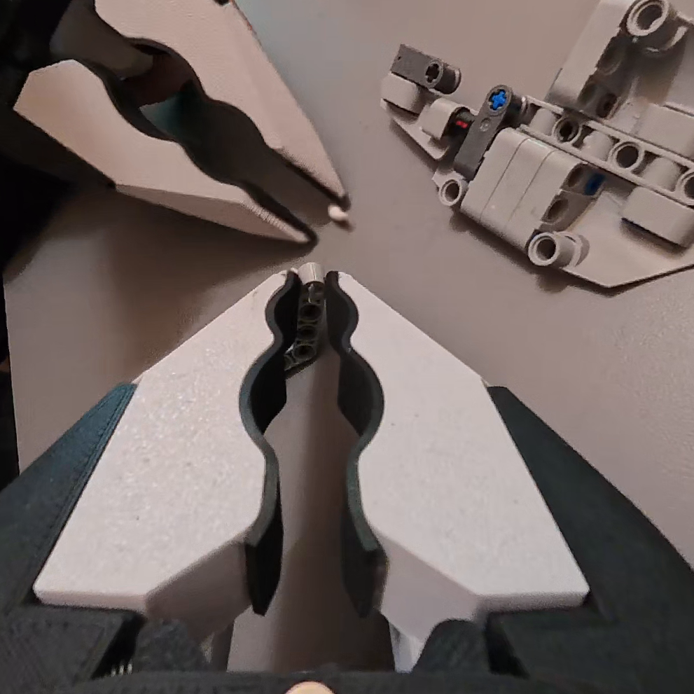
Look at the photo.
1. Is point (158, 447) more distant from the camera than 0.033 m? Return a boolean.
True
